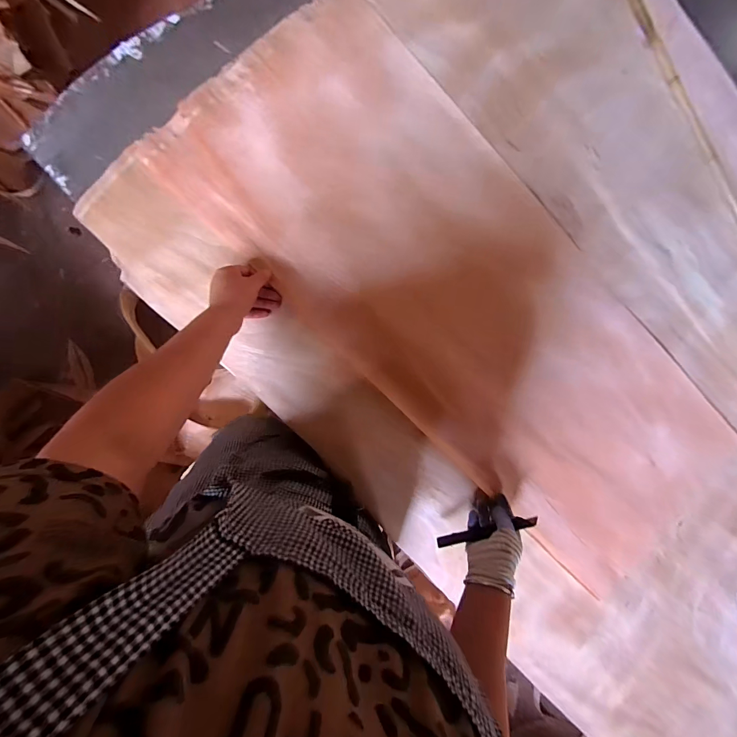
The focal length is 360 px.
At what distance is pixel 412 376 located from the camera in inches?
22.78

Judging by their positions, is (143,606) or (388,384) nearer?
(143,606)

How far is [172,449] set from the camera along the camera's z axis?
1196 mm

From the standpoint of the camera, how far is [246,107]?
0.533 meters

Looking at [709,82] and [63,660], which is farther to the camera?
[709,82]

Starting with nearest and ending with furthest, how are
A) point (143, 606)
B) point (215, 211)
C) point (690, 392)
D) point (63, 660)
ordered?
1. point (63, 660)
2. point (143, 606)
3. point (215, 211)
4. point (690, 392)

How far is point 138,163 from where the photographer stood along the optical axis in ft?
1.699

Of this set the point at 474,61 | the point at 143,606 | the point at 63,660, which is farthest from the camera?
the point at 474,61

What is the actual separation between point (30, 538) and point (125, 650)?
0.086 metres

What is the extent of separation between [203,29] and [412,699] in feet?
2.633

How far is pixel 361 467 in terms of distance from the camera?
1.991 feet

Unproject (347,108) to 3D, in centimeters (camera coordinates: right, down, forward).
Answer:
(-3.2, -40.1, 55.3)

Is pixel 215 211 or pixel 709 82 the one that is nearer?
pixel 215 211

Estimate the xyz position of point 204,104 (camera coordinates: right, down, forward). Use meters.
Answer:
(-0.240, -0.386, 0.524)

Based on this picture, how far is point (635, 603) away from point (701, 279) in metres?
0.618

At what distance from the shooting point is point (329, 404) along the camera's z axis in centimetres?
58.4

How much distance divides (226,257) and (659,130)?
2.659 ft

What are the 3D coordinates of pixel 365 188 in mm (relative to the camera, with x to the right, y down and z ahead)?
(-4, -282, 563)

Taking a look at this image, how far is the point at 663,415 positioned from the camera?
67.4 centimetres

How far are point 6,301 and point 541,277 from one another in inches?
65.61

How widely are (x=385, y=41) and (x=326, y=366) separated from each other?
513 millimetres

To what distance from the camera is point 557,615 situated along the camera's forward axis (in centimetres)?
65.2

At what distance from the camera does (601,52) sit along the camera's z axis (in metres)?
0.627
